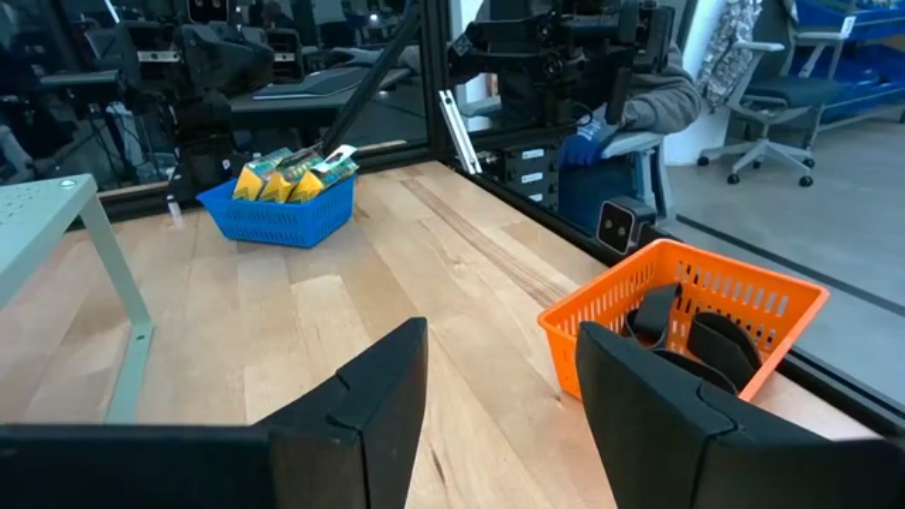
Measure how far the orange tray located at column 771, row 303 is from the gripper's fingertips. about 12.0 inches
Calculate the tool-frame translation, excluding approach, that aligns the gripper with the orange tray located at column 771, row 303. right: 8.4 inches, down: 3.3 inches
